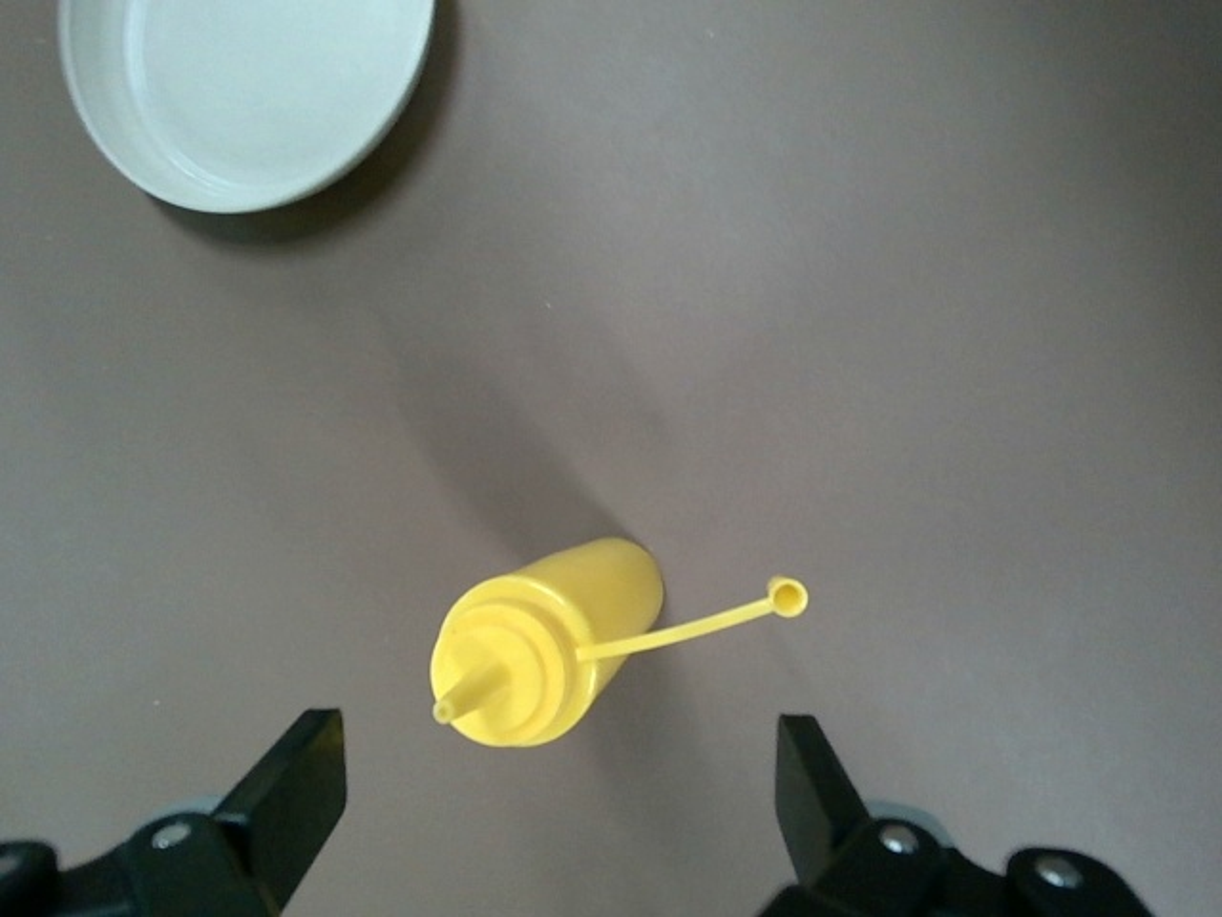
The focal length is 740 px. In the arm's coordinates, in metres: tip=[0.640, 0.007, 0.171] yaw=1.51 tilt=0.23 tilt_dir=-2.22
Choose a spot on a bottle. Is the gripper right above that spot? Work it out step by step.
Bottle: at (531, 644)
Going straight down, the gripper lands at: (603, 678)
Offset right in the image: about -0.015 m
Offset up in the image: about 0.013 m
Image right, in the arm's axes = (cos(yaw), sin(yaw)) = (cos(1.51), sin(1.51)) = (0.061, 0.998)
Image up, in the arm's axes = (-sin(yaw), cos(yaw)) = (-0.998, 0.061)
Move = offset right * image right + offset up * image up = -0.015 * (0.061, 0.998) + 0.013 * (-0.998, 0.061) = (-0.014, -0.014) m
Goal = tip + move = (0.640, 0.007) + (-0.014, -0.014) = (0.626, -0.007) m
Length of the move = sqrt((-0.014)^2 + (-0.014)^2) = 0.01980 m
Lined up (within 0.02 m)? 0.01980 < 0.02, so yes
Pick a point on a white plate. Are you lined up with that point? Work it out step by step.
White plate: at (231, 106)
Going straight down, the gripper lands at: (603, 678)
Offset right in the image: about -0.214 m
Offset up in the image: about 0.245 m
Image right, in the arm's axes = (cos(yaw), sin(yaw)) = (cos(1.51), sin(1.51)) = (0.061, 0.998)
Image up, in the arm's axes = (-sin(yaw), cos(yaw)) = (-0.998, 0.061)
Move = offset right * image right + offset up * image up = -0.214 * (0.061, 0.998) + 0.245 * (-0.998, 0.061) = (-0.258, -0.199) m
Goal = tip + move = (0.640, 0.007) + (-0.258, -0.199) = (0.382, -0.192) m
Length of the move = sqrt((-0.258)^2 + (-0.199)^2) = 0.326 m
Lined up (within 0.02 m)? 0.326 >= 0.02, so no
